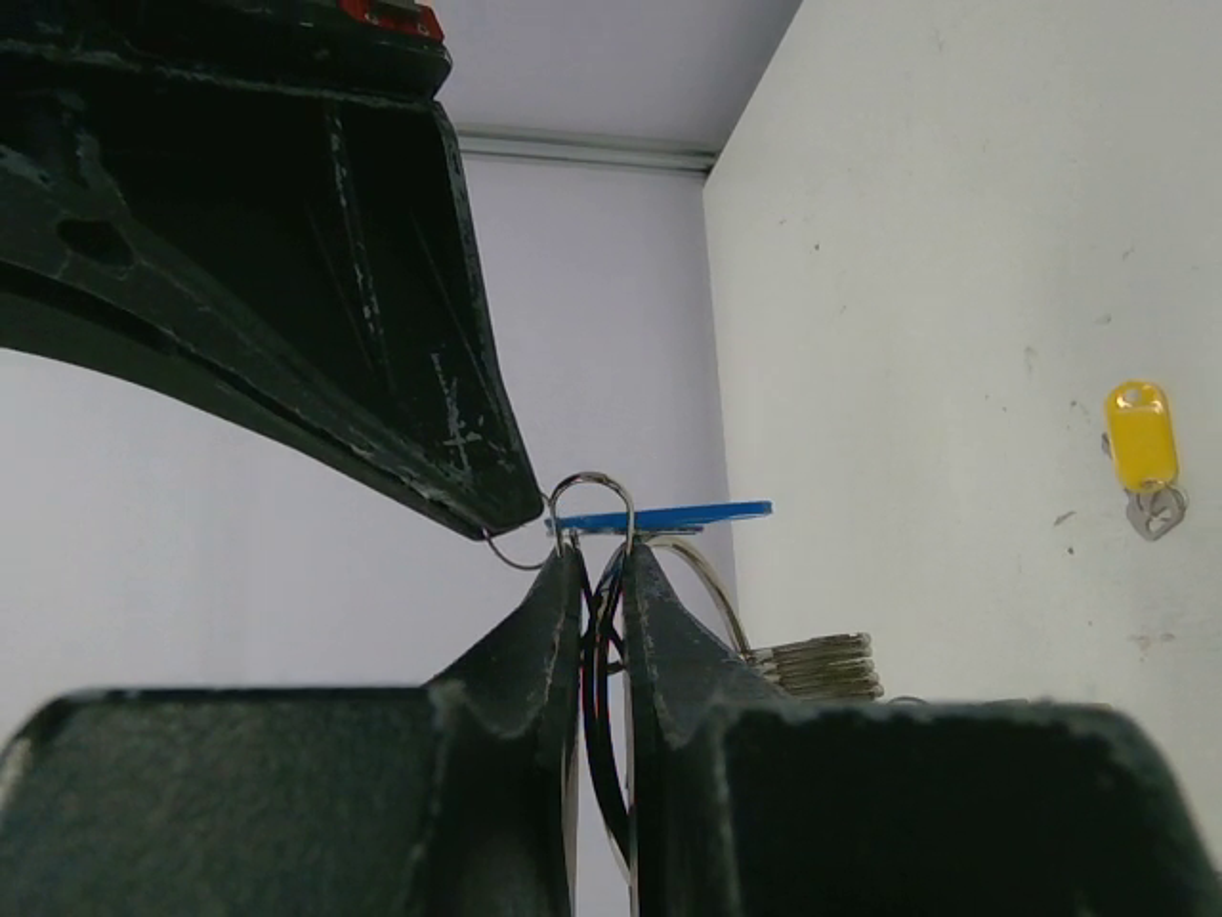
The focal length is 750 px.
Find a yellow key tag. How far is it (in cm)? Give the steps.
Position in the image: (1138, 411)
Edges: (1132, 381), (1149, 490)
Apparent size = √((1149 - 1132)² + (490 - 381)²) = 110 px
Physical size ≈ 4.8 cm
Distance from the camera = focal length · physical size / apparent size = 750 · 4.8 / 110 = 32.7 cm
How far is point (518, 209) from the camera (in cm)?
90.0
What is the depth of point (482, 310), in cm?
14.4
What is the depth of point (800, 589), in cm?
66.4
